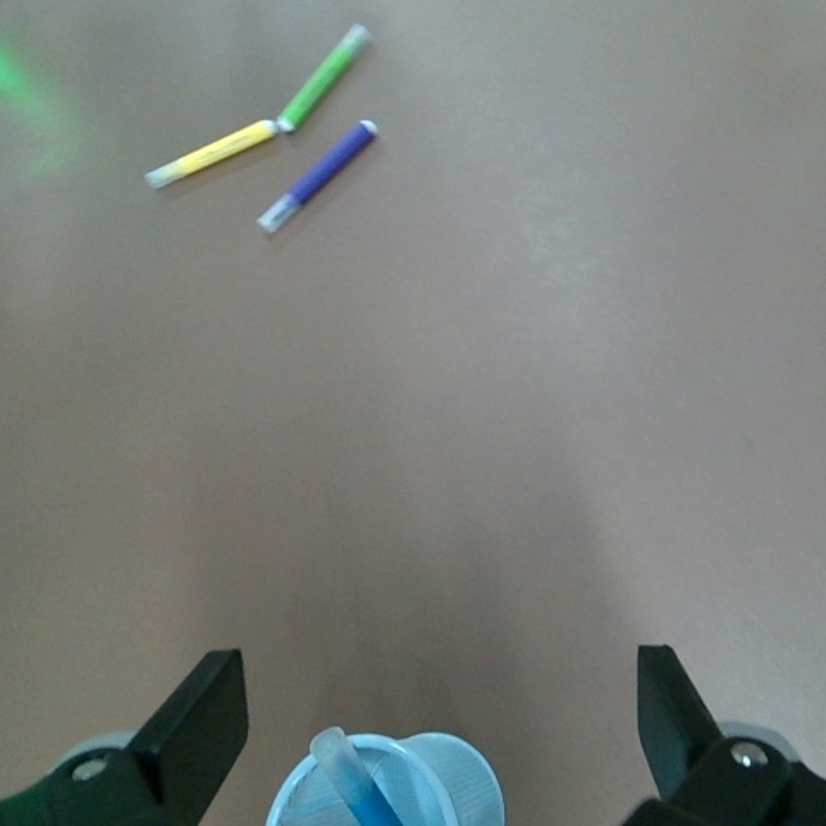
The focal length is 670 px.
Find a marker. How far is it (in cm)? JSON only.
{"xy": [365, 129], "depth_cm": 58.6}
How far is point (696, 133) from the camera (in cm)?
50.5
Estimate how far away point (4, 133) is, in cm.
76.0
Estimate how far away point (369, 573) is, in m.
0.428
